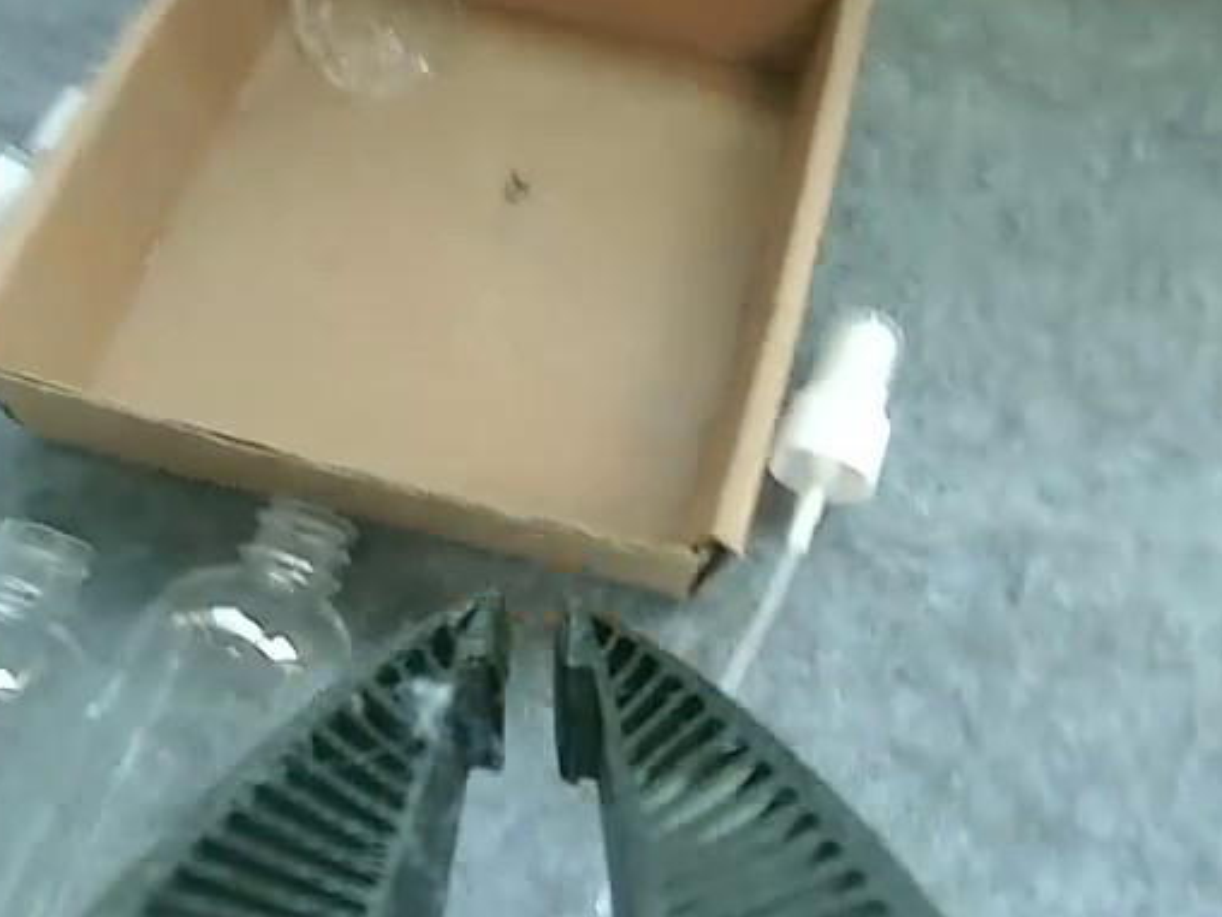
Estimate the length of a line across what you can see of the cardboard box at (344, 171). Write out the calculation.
Physical size: about 15.1 cm
Opposite edges: (85, 108), (807, 285)
Size in pixels = sqrt((807 - 85)^2 + (285 - 108)^2) = 743 px
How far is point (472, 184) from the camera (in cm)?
26.9
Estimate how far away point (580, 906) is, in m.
0.20
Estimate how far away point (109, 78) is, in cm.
22.7
